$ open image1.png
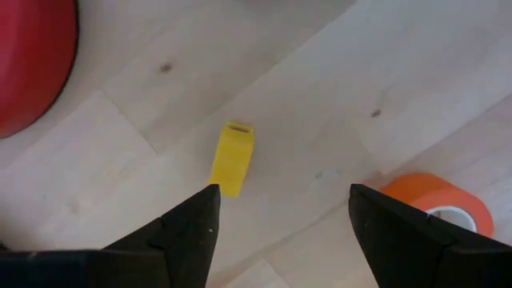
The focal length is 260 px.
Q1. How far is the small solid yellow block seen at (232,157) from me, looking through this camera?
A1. 4.8 in.

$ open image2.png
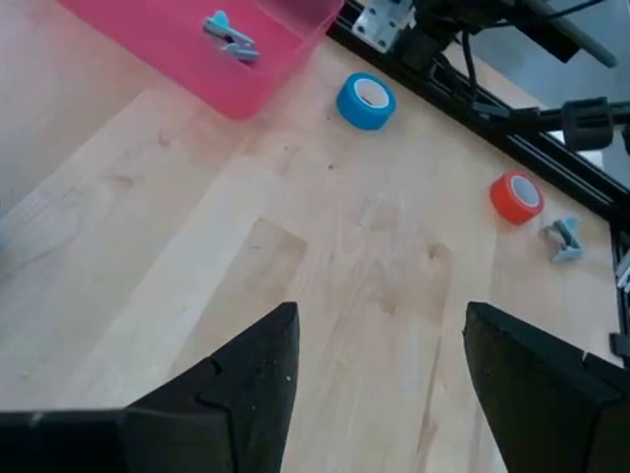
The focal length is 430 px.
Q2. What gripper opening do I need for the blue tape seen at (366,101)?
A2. 2.4 in.

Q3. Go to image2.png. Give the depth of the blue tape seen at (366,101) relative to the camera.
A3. 17.6 in.

